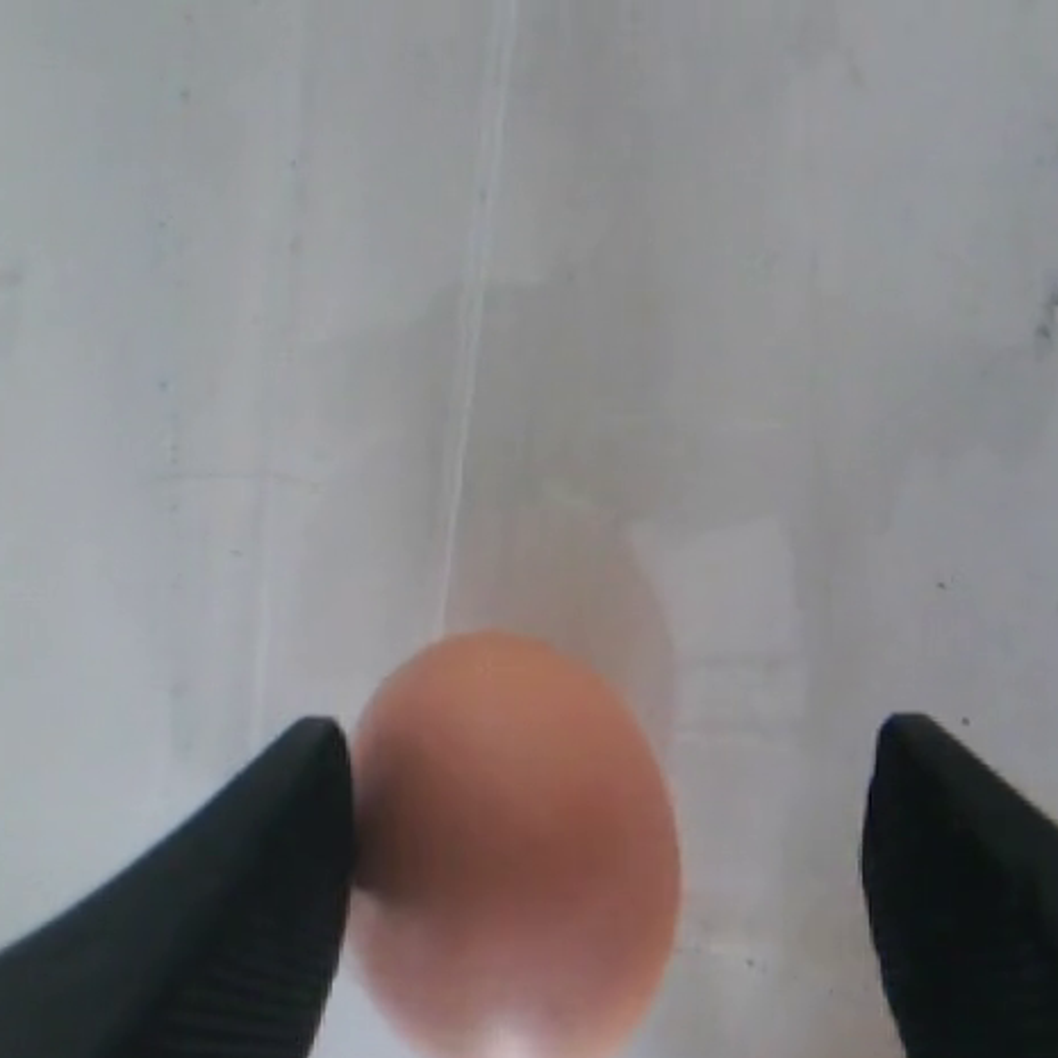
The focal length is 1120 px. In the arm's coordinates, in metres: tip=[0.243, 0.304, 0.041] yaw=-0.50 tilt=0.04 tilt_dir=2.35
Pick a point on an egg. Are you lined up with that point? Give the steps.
Egg: pixel (517, 852)
Going straight down, the gripper lands at: (618, 748)
Error right in the picture ≈ -0.010 m
Error up in the picture ≈ -0.007 m
Picture right, in the arm's axes = (cos(yaw), sin(yaw)) = (cos(-0.50), sin(-0.50)) = (0.878, -0.479)
Picture up, in the arm's axes = (-sin(yaw), cos(yaw)) = (0.479, 0.878)
Move = error right × picture right + error up × picture up = -0.010 × (0.878, -0.479) + (-0.007) × (0.479, 0.878) = (-0.012, -0.001) m
Goal = tip + move = (0.243, 0.304) + (-0.012, -0.001) = (0.231, 0.303) m
Distance to move = √((-0.012)² + (-0.001)²) = 0.012 m
Lined up (within 0.02 m)? 0.012 < 0.02, so yes
